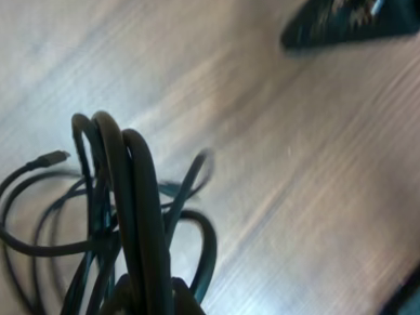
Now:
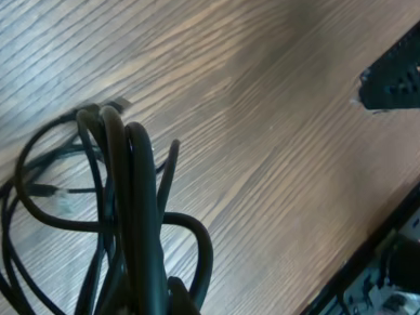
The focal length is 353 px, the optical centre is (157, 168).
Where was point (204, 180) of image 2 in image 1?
[227, 202]
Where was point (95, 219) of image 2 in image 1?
hidden
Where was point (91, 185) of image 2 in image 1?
hidden
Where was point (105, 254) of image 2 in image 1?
hidden
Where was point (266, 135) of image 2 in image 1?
[285, 158]
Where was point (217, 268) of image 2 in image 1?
[251, 287]
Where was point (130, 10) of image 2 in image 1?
[146, 69]
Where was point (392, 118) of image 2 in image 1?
out of view
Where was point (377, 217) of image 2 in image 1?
out of view
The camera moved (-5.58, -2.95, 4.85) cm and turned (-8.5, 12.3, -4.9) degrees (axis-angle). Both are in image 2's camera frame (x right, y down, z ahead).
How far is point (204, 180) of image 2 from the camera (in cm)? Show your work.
Same point in image 1: (227, 202)
Lens distortion: small
Without the rotation = (227, 202) rotated by (8.5, -12.3, 4.9) degrees = (149, 152)
Shift in x = 149 - 204 = -55 px
Pixels from centre = 149 - 157 = -8 px
Depth = (focal length * move right - pixels from centre * move ahead) / shift = (353 * (-5.58) - (-8) * 4.85) / (-55) = (-1969.74 - (-38.8)) / (-55) = -1930.94 / (-55) = 35.1 cm
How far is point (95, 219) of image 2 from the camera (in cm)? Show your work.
Same point in image 1: hidden, so can't triangulate
Depth ~ 31.2 cm
